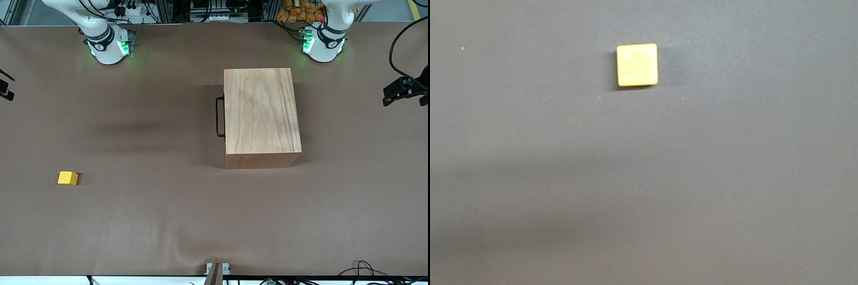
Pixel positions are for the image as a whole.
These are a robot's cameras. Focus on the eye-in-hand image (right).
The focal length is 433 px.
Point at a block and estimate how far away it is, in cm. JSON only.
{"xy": [638, 66], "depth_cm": 56.3}
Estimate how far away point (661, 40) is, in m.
0.579
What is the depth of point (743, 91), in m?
0.587
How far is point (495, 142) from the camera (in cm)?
61.6
